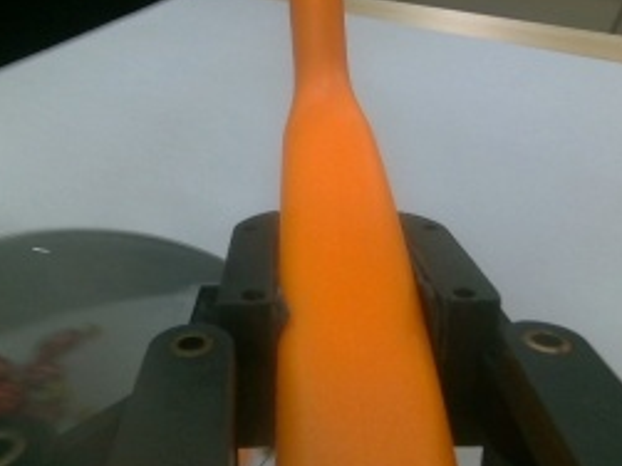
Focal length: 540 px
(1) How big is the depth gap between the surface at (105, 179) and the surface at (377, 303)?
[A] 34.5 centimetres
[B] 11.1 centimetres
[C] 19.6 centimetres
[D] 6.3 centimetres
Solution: [C]
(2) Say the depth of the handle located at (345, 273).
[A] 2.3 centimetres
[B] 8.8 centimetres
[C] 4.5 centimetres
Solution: [B]
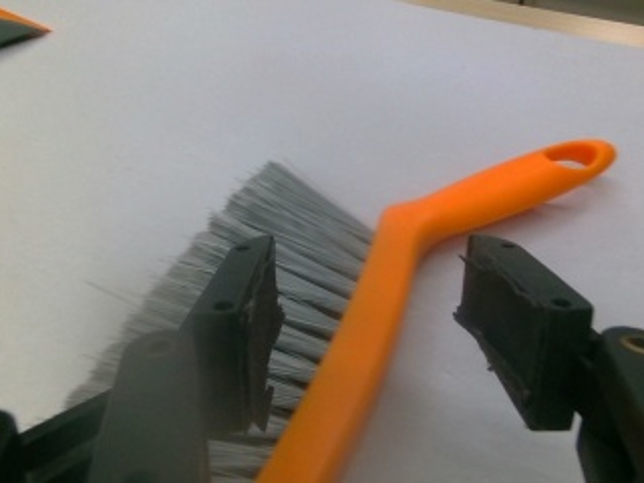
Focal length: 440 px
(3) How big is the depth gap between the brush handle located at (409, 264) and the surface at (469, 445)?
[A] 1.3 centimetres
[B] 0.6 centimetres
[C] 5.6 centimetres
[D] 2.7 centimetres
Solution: [D]
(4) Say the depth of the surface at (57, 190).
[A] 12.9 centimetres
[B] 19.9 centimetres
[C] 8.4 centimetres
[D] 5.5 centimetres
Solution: [B]
